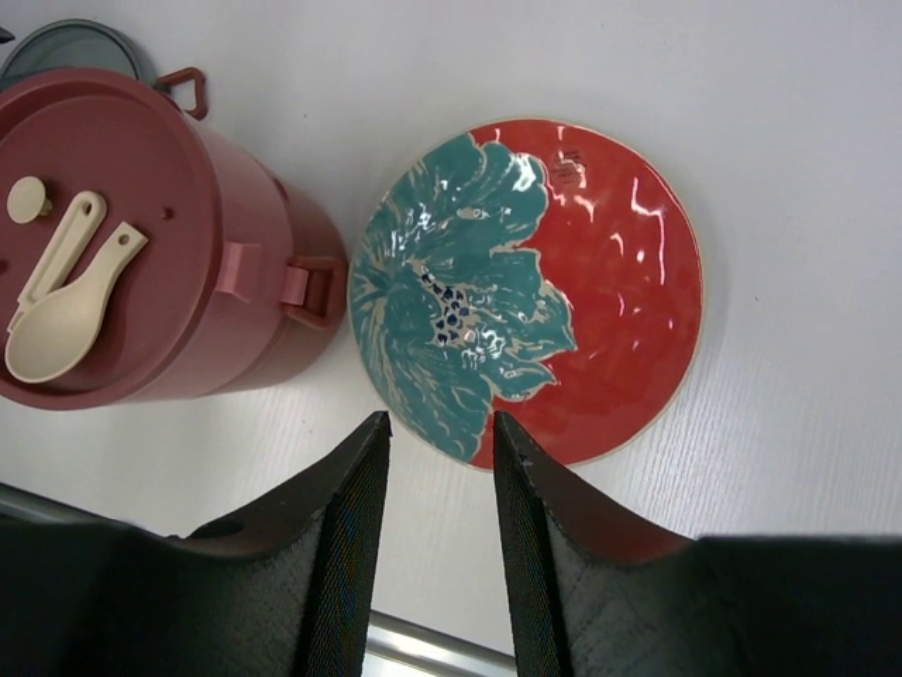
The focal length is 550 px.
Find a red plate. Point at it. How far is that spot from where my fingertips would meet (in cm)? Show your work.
Where the fingertips would meet: pixel (437, 418), depth ≈ 14.9 cm
Red plate: pixel (592, 296), depth ≈ 33.7 cm
Forward = object depth - fingertip depth = 33.7 - 14.9 = 18.8 cm
Right of the fingertips ≈ 9.0 cm
Down from the fingertips ≈ -4.8 cm
Straight-line distance = sqrt(forward^2 + right^2 + down^2) = sqrt(18.8^2 + 9.0^2 + (-4.8)^2) = 21.4 cm
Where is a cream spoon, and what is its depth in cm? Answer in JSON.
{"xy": [64, 318], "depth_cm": 22.8}
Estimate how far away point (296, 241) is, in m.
0.284
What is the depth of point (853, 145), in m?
0.321
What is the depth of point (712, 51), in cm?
33.8
